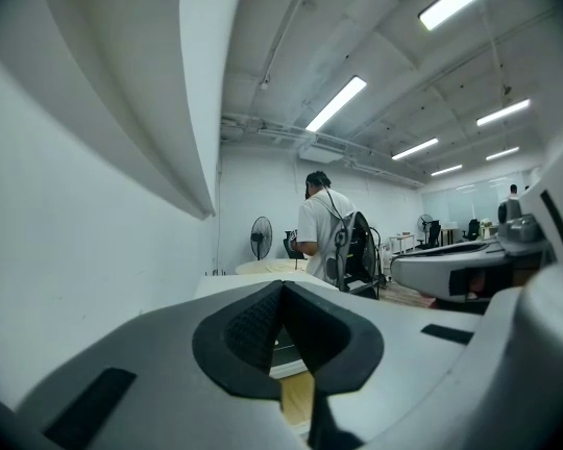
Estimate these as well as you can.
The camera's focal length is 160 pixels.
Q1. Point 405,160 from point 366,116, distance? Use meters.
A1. ~2.80m.

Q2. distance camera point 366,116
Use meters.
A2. ~2.50m.

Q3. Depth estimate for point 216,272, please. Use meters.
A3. ~2.73m.

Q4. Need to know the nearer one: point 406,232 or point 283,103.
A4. Point 283,103.

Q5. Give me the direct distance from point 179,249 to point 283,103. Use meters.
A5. ~2.54m.

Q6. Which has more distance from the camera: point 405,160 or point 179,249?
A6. Point 405,160.

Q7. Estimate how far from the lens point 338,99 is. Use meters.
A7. ~1.63m.

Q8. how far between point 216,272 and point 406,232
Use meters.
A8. ~5.71m.

